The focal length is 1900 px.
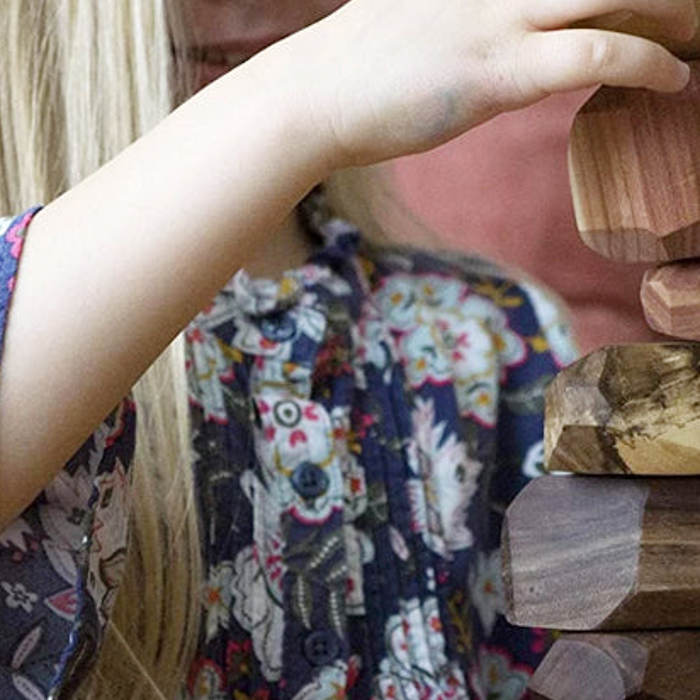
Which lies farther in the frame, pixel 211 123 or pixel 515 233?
pixel 515 233

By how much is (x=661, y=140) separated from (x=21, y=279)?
21 centimetres

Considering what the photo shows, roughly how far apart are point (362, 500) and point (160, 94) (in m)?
0.21

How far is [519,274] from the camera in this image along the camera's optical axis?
41.1 inches

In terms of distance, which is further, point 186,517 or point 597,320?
point 597,320

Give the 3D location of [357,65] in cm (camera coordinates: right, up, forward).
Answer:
(0, 8, 55)

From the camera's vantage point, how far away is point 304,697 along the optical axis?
83cm

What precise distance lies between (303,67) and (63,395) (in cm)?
13

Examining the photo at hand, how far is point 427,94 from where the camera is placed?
1.78 feet

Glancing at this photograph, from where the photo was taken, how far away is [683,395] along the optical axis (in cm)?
50

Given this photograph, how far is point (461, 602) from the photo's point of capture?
894 mm

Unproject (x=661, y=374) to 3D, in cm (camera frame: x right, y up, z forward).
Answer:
(8, -1, 50)

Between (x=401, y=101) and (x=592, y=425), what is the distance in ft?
0.38

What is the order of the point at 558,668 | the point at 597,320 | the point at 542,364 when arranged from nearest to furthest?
the point at 558,668
the point at 542,364
the point at 597,320

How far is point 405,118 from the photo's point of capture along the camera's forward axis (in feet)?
1.80

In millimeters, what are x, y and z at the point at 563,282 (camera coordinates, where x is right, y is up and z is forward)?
(168, 53, 1497)

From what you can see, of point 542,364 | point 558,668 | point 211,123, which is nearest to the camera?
point 558,668

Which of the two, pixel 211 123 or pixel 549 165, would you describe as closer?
pixel 211 123

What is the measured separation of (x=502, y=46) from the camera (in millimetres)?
534

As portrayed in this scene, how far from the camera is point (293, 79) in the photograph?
57 centimetres

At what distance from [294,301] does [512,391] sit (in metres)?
0.13

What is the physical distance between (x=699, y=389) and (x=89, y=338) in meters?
0.20

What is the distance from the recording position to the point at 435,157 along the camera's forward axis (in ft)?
4.94
